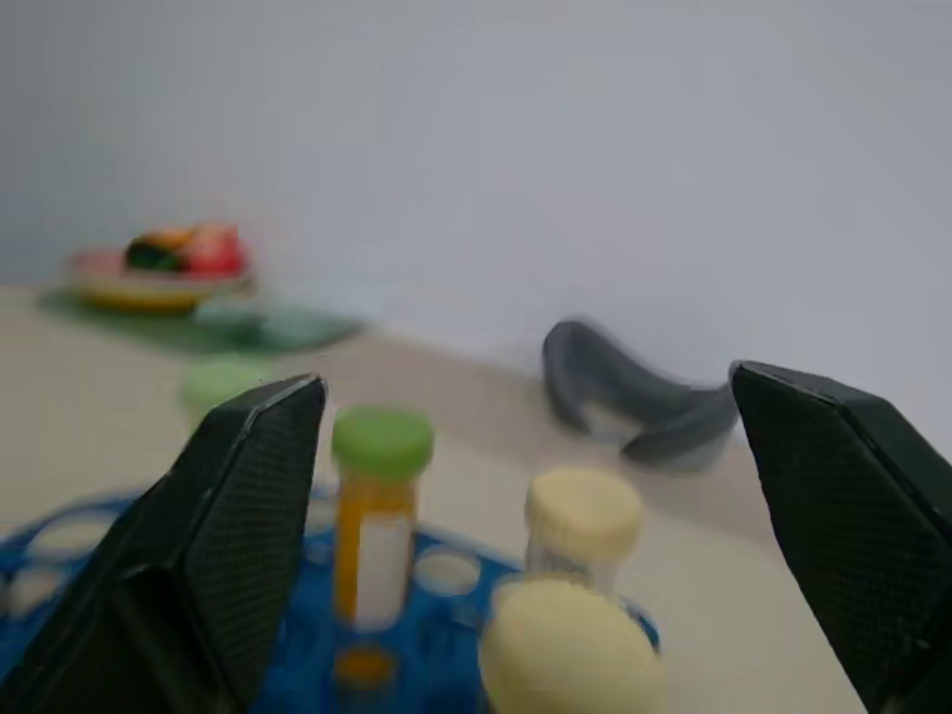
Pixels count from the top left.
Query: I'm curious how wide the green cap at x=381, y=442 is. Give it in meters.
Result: 0.032
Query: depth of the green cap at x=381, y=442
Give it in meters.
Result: 0.186
